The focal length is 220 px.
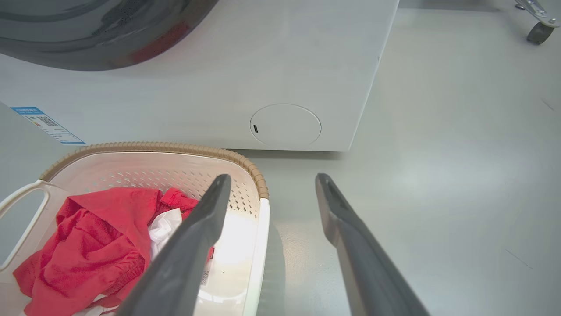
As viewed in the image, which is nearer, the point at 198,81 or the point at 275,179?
the point at 198,81

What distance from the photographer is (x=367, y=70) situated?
242 millimetres

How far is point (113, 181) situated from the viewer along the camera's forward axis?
0.988 feet

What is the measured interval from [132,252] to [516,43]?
3.120 ft

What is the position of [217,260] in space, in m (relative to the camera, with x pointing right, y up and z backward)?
(-0.097, -0.130, -0.326)

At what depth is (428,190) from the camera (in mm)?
346

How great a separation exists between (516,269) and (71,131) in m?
0.744

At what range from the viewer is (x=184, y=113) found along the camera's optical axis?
32.0 centimetres

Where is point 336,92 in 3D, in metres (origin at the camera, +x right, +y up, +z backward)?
(0.070, 0.102, -0.269)

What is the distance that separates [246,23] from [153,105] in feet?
0.623

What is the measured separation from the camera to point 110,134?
0.378 metres

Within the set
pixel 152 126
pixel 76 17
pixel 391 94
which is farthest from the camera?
pixel 391 94

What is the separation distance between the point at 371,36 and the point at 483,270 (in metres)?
0.333

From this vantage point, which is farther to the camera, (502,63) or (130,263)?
(502,63)

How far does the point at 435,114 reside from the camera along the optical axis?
1.398ft

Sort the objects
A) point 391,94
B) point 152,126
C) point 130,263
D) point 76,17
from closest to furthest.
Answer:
point 76,17 → point 130,263 → point 152,126 → point 391,94

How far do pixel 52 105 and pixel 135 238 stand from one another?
0.280 meters

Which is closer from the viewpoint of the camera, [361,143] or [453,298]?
[453,298]

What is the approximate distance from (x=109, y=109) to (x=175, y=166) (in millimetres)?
158

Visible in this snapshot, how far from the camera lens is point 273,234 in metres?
0.338

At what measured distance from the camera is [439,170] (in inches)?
14.26

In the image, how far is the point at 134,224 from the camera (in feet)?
0.846

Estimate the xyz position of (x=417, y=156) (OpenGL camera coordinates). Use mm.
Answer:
(243, 32, -380)
